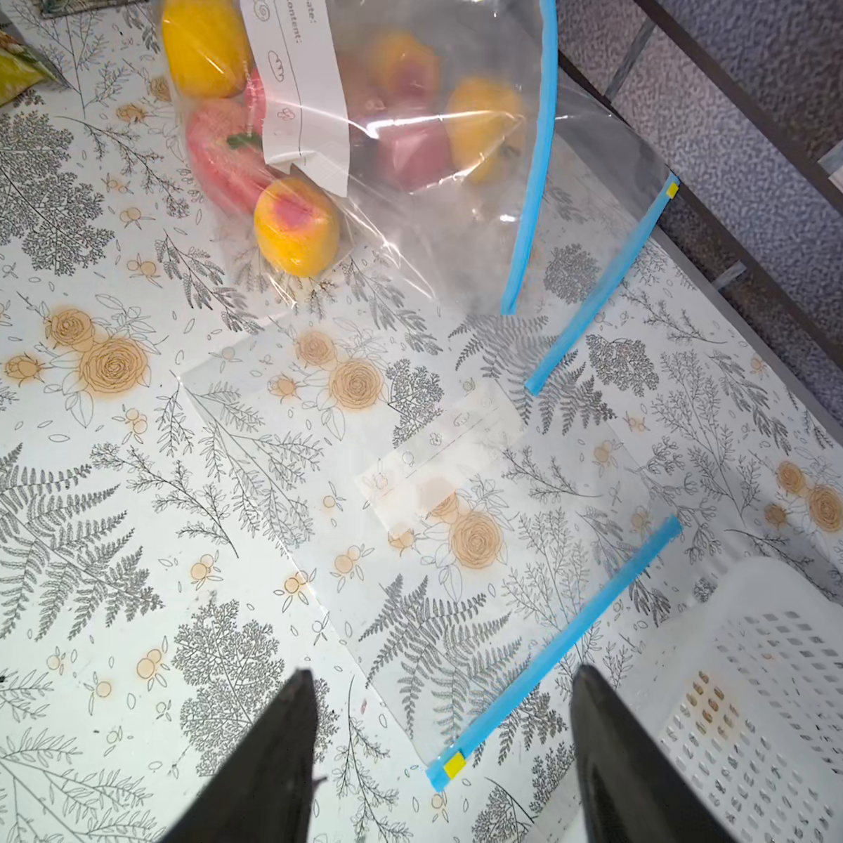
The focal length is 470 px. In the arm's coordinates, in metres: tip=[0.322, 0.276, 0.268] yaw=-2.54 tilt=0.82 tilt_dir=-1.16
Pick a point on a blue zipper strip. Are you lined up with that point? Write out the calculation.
Blue zipper strip: at (444, 768)
Going straight down, the gripper lands at: (367, 626)
Gap right in the image ~ 0.055 m
Gap up in the image ~ -0.081 m
Image right, in the arm's axes = (cos(yaw), sin(yaw)) = (cos(-2.54), sin(-2.54)) = (-0.824, -0.566)
Image up, in the arm's axes = (-sin(yaw), cos(yaw)) = (0.566, -0.824)
Move = gap right * image right + gap up * image up = 0.055 * (-0.824, -0.566) + (-0.081) * (0.566, -0.824) = (-0.091, 0.036) m
Target = tip + move = (0.322, 0.276) + (-0.091, 0.036) = (0.231, 0.312) m
Length of the move = sqrt((-0.091)**2 + 0.036**2) = 0.098 m
Lined up (within 0.02 m)? 0.098 >= 0.02, so no
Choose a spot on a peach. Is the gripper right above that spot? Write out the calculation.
Peach: at (294, 212)
Going straight down, the gripper lands at: (367, 626)
Gap right in the image ~ -0.071 m
Gap up in the image ~ 0.257 m
Image right, in the arm's axes = (cos(yaw), sin(yaw)) = (cos(-2.54), sin(-2.54)) = (-0.824, -0.566)
Image up, in the arm's axes = (-sin(yaw), cos(yaw)) = (0.566, -0.824)
Move = gap right * image right + gap up * image up = -0.071 * (-0.824, -0.566) + 0.257 * (0.566, -0.824) = (0.204, -0.172) m
Target = tip + move = (0.322, 0.276) + (0.204, -0.172) = (0.526, 0.104) m
Length of the move = sqrt(0.204**2 + (-0.172)**2) = 0.267 m
Lined up (within 0.02 m)? 0.267 >= 0.02, so no
